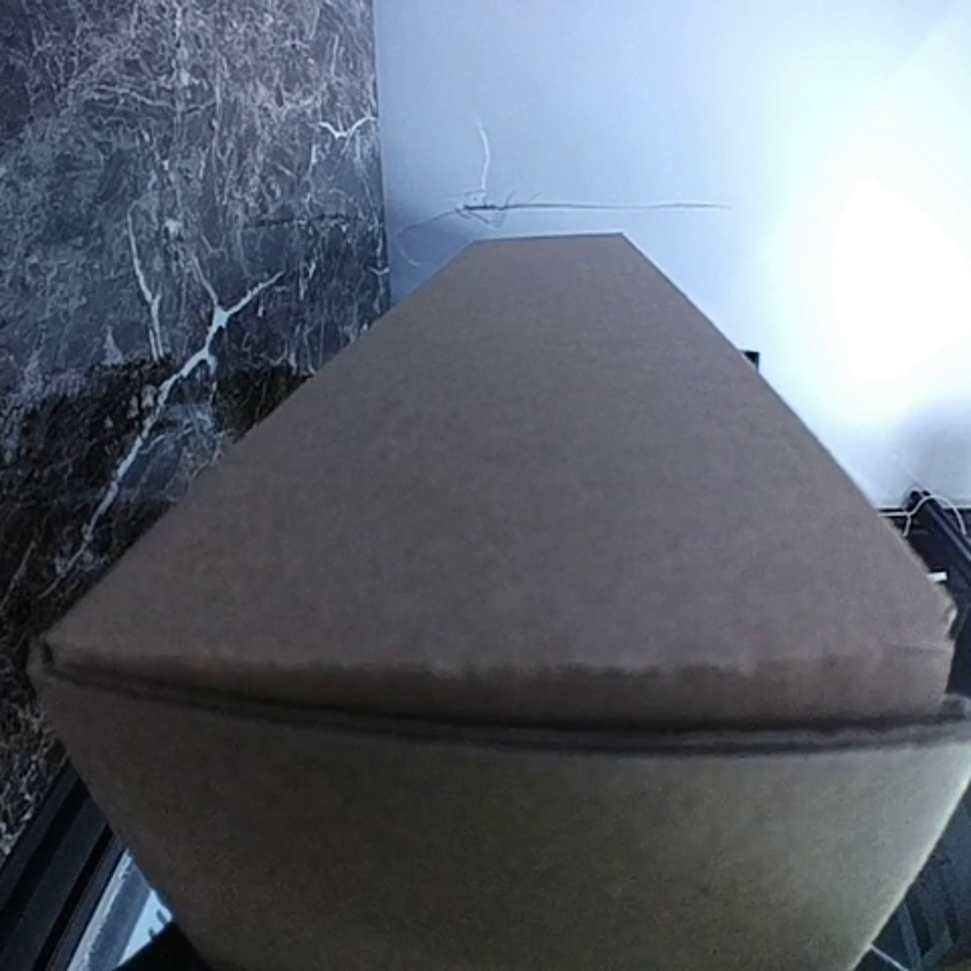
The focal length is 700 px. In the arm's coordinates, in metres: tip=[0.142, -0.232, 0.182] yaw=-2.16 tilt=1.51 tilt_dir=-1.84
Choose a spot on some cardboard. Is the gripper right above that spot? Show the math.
Cardboard: at (528, 658)
Where the gripper would land: left of the picture
Offset right in the picture ≈ -0.042 m, after correcting for the viewing angle (in raw pixels, the point is right of the landing spot)
Offset up in the picture ≈ 0.047 m
Picture right, in the arm's axes = (cos(yaw), sin(yaw)) = (cos(-2.16), sin(-2.16)) = (-0.556, -0.831)
Picture up, in the arm's axes = (-sin(yaw), cos(yaw)) = (0.831, -0.556)
Move = offset right * picture right + offset up * picture up = -0.042 * (-0.556, -0.831) + 0.047 * (0.831, -0.556) = (0.062, 0.009) m
Goal = tip + move = (0.142, -0.232) + (0.062, 0.009) = (0.204, -0.223) m
Distance to move = sqrt(0.062^2 + 0.009^2) = 0.063 m
Lined up (within 0.02 m)? 0.063 >= 0.02, so no
